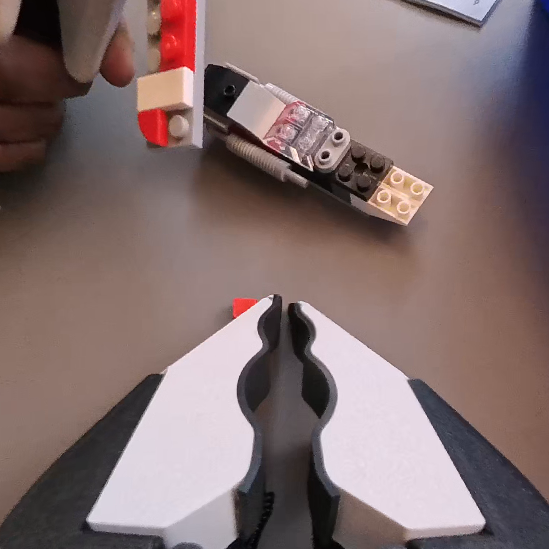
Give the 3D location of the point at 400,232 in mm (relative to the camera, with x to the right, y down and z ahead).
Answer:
(48, -14, 154)

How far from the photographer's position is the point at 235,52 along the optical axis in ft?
0.67

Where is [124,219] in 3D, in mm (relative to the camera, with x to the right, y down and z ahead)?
(-69, -22, 195)

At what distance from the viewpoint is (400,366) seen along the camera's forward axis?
0.450 ft

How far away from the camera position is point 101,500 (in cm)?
6.3

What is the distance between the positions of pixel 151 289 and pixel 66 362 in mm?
52

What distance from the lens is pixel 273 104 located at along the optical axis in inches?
6.51

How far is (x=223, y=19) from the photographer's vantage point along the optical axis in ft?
0.70

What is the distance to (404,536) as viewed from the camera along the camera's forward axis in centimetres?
5.7

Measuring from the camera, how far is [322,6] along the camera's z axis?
198mm

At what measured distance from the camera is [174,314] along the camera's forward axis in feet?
0.56

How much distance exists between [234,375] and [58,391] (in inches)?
4.86

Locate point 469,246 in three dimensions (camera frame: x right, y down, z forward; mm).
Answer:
(70, -8, 144)

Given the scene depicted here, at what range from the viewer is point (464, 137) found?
6.22 inches
